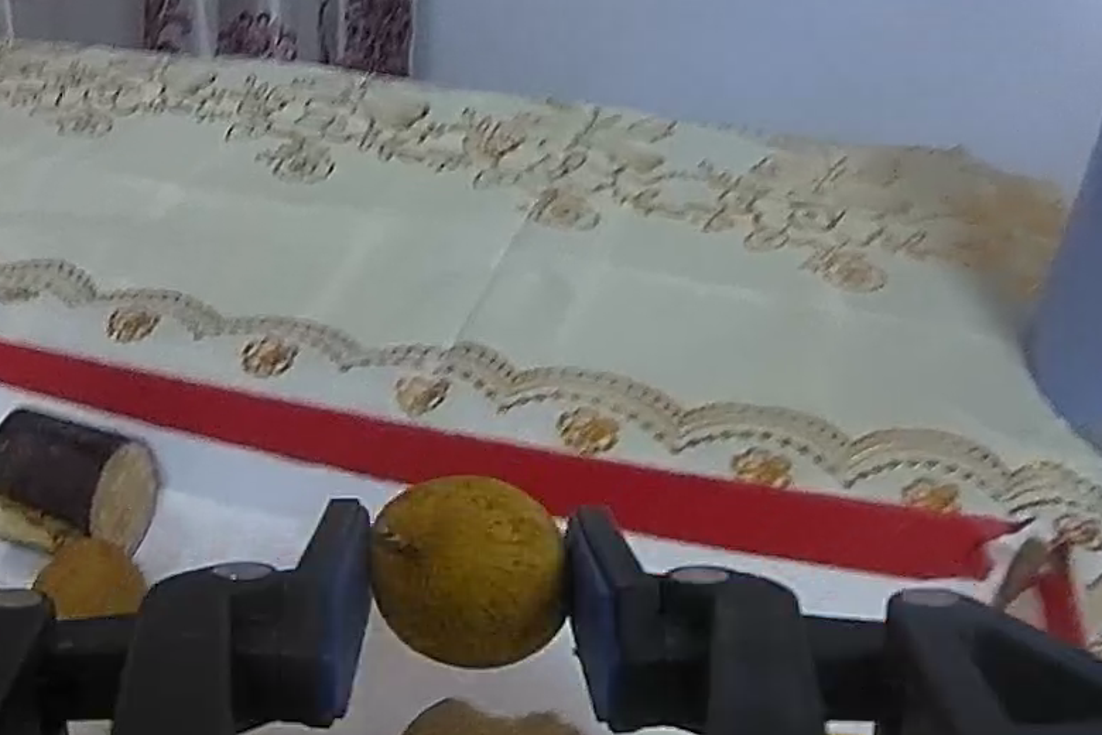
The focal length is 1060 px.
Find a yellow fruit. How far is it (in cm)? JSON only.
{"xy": [464, 550], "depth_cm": 12.7}
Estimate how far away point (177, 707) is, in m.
0.071
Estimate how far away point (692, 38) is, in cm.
113.0
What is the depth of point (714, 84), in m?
1.136
